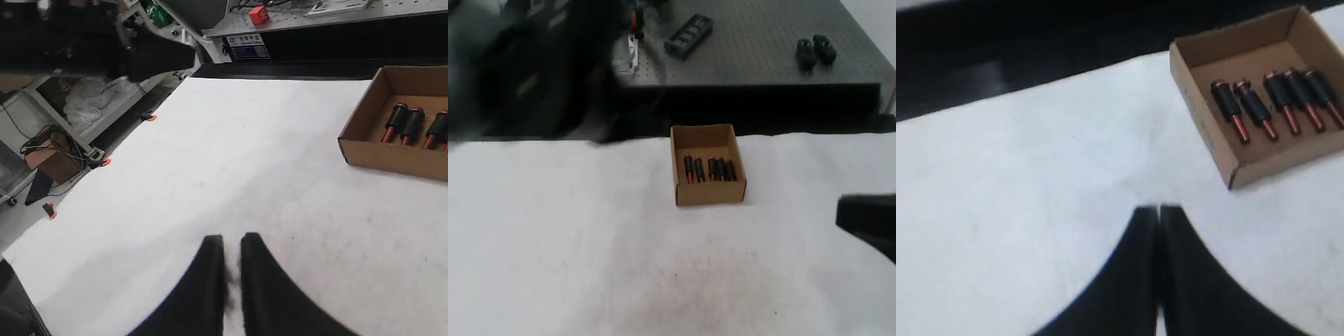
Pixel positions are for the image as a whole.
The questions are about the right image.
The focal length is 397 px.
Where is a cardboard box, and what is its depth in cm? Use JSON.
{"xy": [1299, 151], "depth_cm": 36.8}
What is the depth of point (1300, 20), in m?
0.46
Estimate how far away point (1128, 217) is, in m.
0.38
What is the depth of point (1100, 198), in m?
0.39
